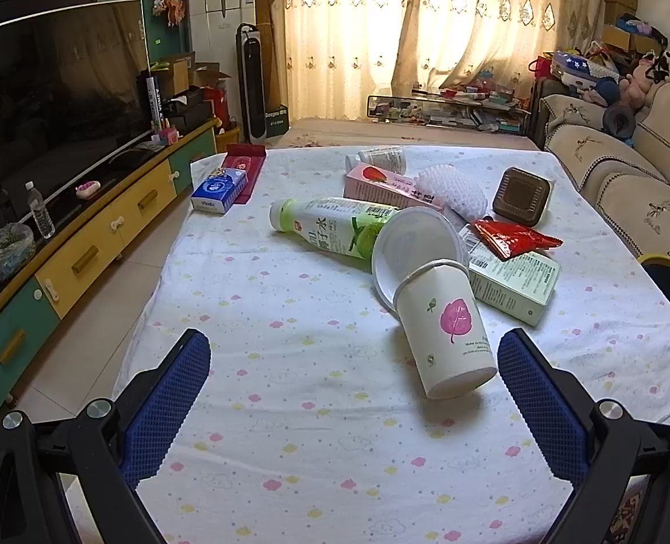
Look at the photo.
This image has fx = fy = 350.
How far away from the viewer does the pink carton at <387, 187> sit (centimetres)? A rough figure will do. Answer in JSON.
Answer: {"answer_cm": 40}
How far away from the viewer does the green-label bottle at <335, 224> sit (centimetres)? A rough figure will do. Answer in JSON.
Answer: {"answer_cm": 36}
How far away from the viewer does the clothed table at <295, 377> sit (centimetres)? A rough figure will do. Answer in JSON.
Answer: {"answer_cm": 27}
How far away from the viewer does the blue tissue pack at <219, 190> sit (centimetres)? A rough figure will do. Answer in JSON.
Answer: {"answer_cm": 45}
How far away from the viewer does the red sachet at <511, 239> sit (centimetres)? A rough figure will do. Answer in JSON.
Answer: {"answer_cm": 34}
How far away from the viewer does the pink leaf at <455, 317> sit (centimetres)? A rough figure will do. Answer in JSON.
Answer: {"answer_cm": 23}
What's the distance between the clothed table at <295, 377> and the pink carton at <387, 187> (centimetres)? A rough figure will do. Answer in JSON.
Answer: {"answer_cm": 24}
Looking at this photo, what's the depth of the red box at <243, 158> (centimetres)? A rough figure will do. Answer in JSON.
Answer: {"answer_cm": 54}
